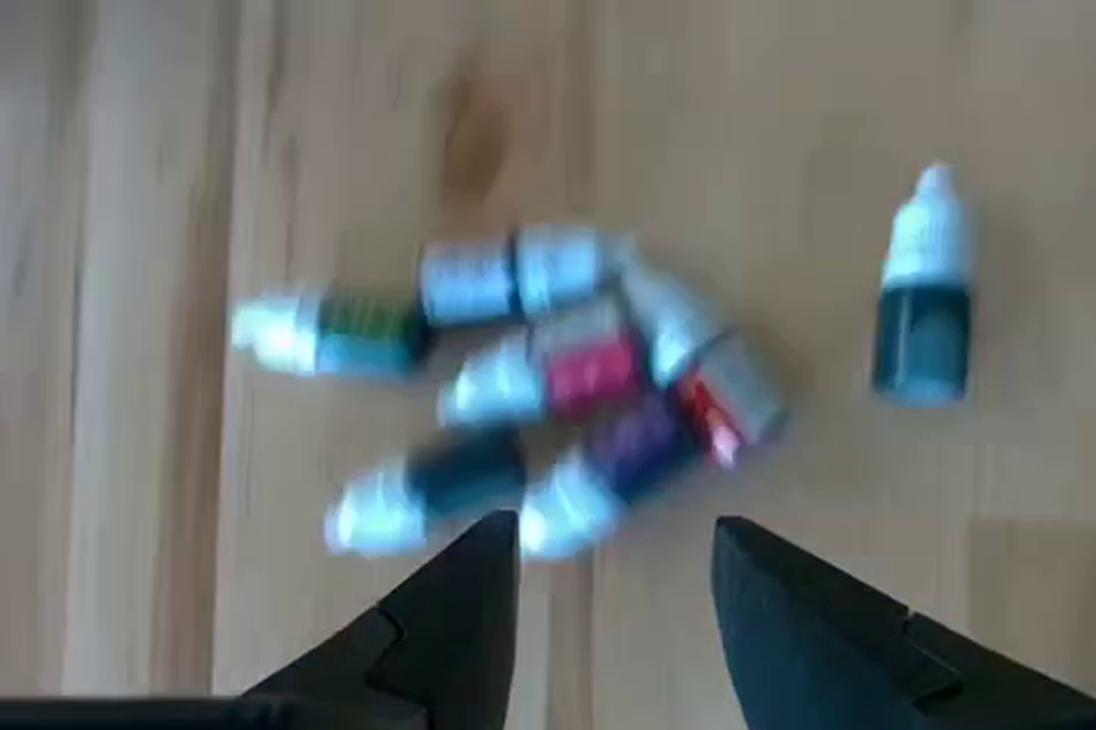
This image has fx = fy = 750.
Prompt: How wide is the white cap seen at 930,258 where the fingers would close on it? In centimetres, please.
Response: 1.6 cm

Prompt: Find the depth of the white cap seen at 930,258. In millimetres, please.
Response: 159 mm

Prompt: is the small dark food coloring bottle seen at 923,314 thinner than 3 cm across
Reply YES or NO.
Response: YES

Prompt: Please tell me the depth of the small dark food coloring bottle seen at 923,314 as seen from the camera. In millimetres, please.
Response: 156 mm

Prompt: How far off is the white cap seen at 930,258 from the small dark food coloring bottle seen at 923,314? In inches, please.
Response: 0.5 in

